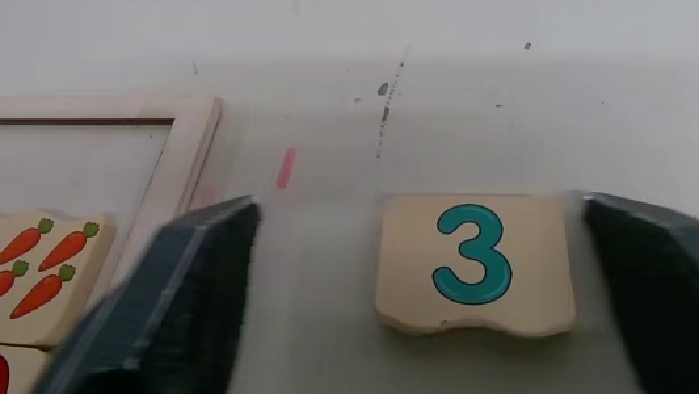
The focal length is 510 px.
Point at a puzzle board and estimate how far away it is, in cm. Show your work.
Position in the image: (468, 262)
Endpoints: (379, 265), (568, 265)
Span in the image = 568 - 379 = 189 px
Physical span ≈ 3.6 cm
Depth = focal length × physical span / span in the image = 510 × 3.6 / 189 = 9.7 cm
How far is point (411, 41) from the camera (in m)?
0.14
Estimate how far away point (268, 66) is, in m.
0.14
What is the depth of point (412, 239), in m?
0.10
